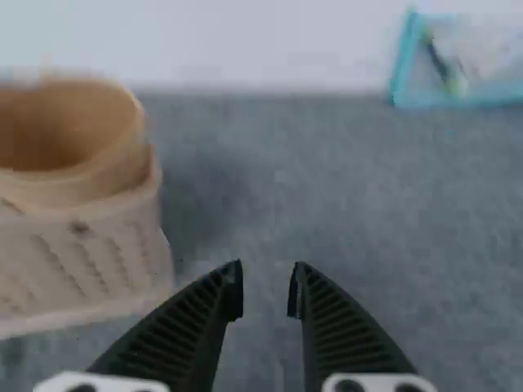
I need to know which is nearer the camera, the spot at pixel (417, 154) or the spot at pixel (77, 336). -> spot at pixel (77, 336)
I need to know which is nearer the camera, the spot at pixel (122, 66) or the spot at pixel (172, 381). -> spot at pixel (172, 381)
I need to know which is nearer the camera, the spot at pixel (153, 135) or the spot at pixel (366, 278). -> spot at pixel (366, 278)
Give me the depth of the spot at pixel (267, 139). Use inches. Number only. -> 15.9
